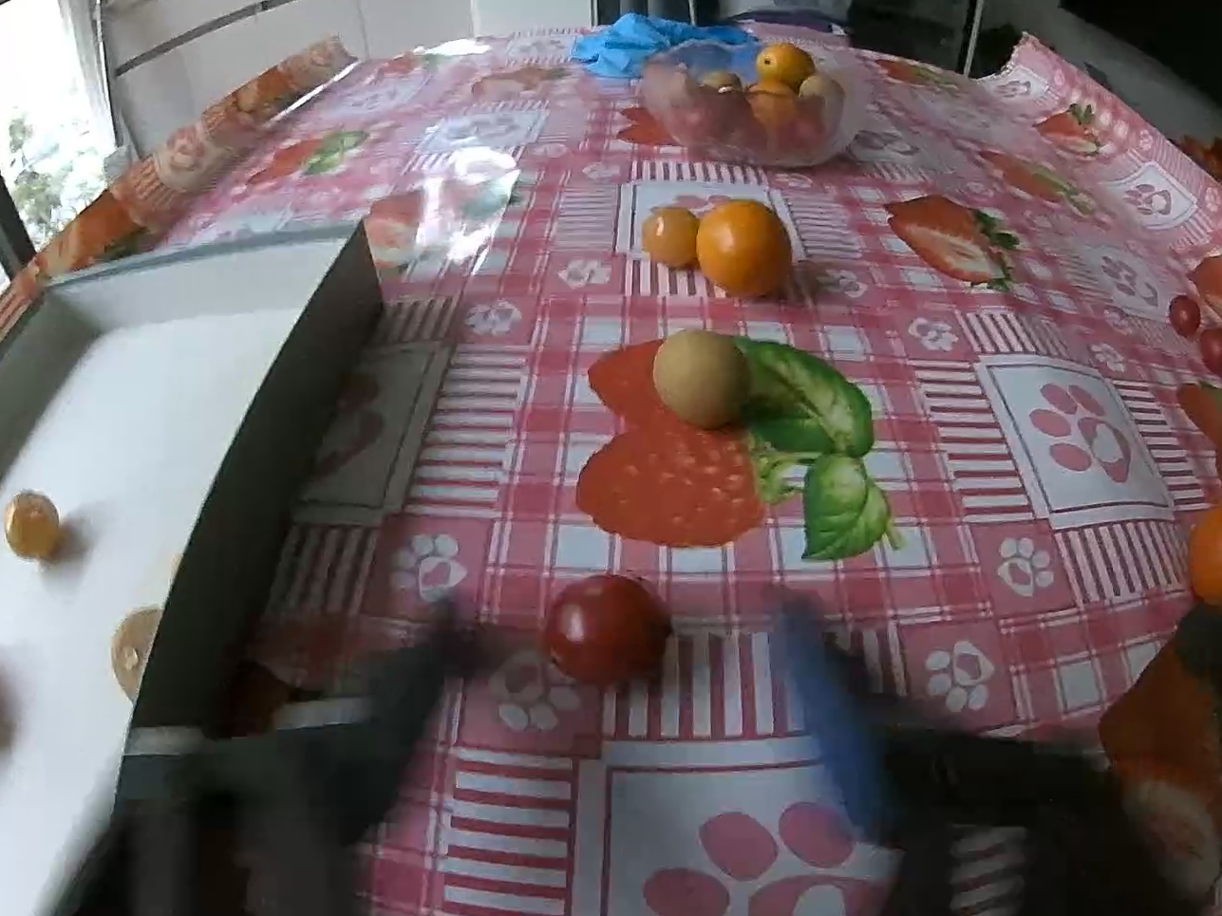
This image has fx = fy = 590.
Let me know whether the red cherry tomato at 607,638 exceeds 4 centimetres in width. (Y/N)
N.
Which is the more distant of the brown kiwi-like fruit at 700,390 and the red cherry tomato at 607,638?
The brown kiwi-like fruit.
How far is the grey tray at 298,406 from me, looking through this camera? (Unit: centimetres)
14.4 centimetres.
